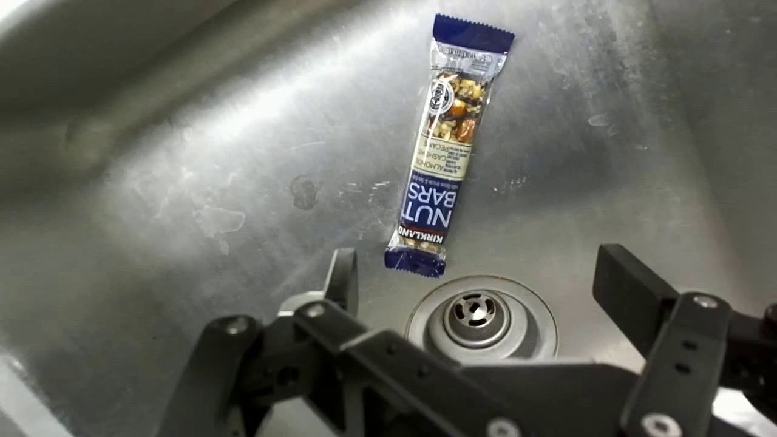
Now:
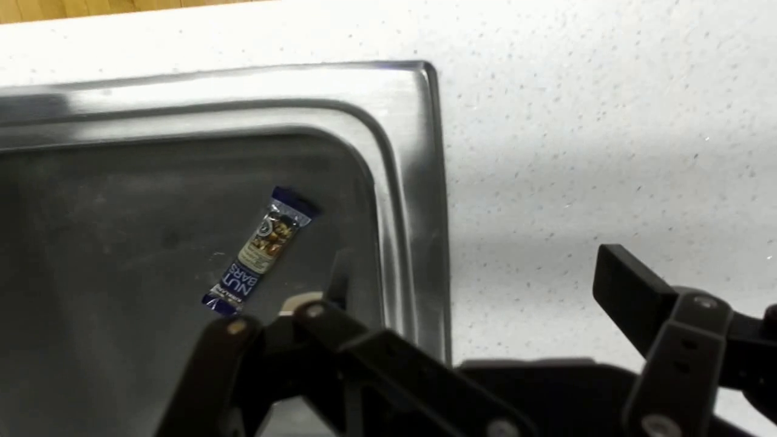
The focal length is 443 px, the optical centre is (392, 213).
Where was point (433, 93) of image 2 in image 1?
out of view
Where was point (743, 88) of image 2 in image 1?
out of view
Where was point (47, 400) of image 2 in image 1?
out of view
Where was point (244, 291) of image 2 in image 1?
[442, 221]
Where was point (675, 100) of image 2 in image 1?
out of view
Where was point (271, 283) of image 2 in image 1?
[473, 195]
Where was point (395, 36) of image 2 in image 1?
out of view
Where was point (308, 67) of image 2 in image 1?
out of view
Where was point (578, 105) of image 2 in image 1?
out of view
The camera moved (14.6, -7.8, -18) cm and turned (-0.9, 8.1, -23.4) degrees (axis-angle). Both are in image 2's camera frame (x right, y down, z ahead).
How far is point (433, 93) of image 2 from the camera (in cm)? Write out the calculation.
Same point in image 1: out of view, so can't triangulate
Estimated depth: about 28.8 cm
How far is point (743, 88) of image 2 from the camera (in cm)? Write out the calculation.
Same point in image 1: out of view, so can't triangulate
Estimated depth: about 28.1 cm
